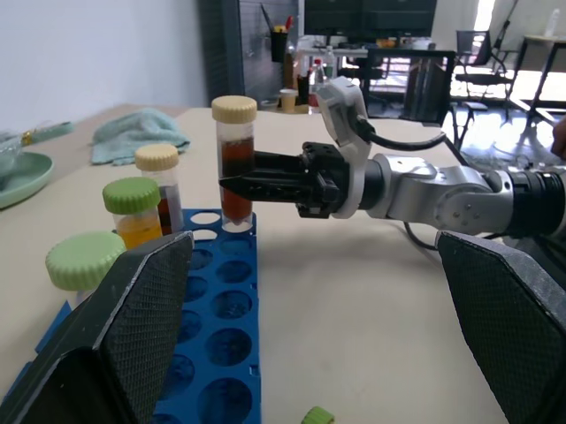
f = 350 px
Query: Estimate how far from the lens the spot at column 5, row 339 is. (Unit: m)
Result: 0.258 meters from the camera.
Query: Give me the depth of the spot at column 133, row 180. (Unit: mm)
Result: 235 millimeters from the camera.
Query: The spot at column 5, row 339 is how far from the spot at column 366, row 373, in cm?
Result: That's roughly 26.6 centimeters.
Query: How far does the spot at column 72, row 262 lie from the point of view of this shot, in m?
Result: Somewhere near 0.157 meters.
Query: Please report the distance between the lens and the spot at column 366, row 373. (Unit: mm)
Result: 235 millimeters, roughly.
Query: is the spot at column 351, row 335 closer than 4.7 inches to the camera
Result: no
